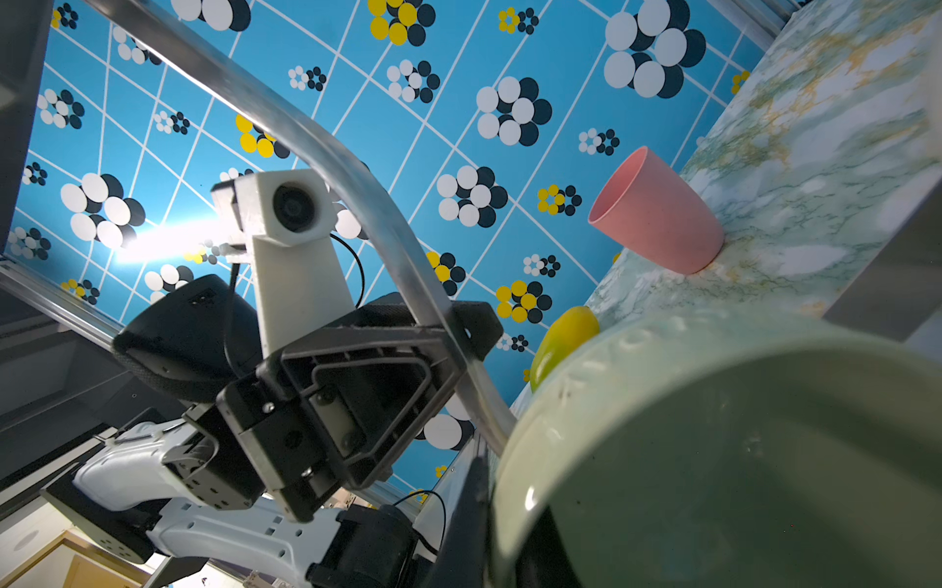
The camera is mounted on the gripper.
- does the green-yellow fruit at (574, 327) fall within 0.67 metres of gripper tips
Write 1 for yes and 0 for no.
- 1
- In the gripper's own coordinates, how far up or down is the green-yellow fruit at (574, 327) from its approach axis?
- 0.125 metres down
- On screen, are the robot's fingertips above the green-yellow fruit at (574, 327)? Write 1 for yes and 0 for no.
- 0
